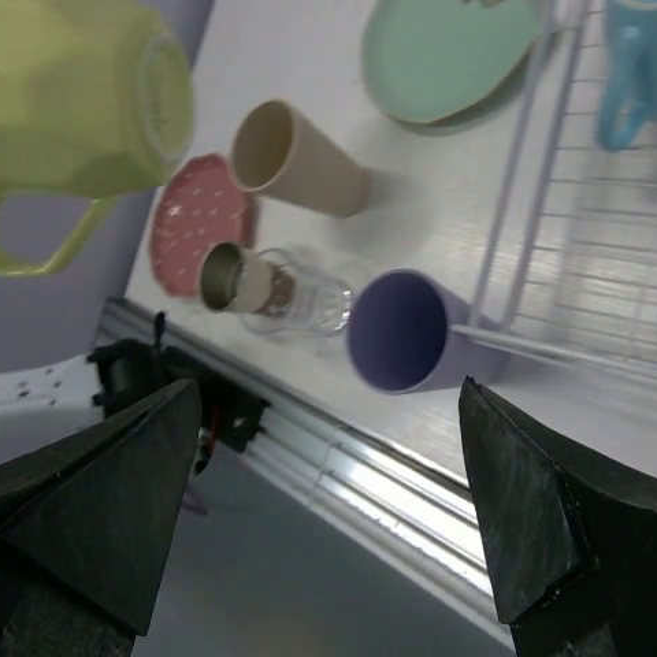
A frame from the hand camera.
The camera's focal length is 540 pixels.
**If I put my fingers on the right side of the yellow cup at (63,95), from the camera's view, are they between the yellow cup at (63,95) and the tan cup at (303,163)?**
yes

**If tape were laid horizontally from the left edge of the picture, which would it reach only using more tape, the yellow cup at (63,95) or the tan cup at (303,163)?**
the tan cup

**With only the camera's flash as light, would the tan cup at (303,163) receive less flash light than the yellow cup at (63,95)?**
yes

